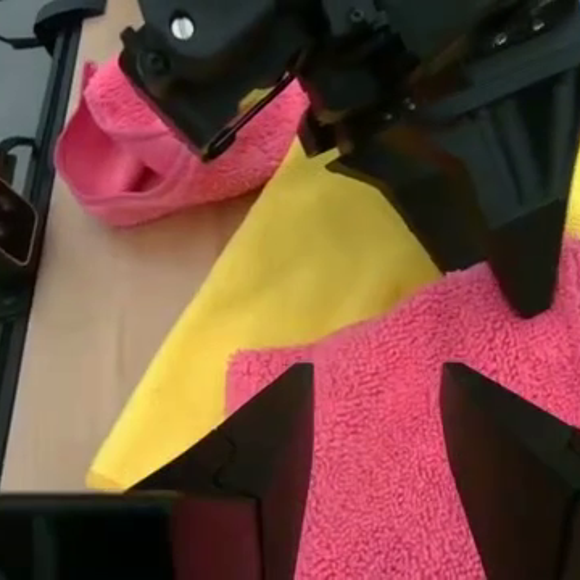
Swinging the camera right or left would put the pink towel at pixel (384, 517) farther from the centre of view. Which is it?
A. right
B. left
B.
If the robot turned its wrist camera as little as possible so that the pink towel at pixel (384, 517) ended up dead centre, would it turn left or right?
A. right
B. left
A.
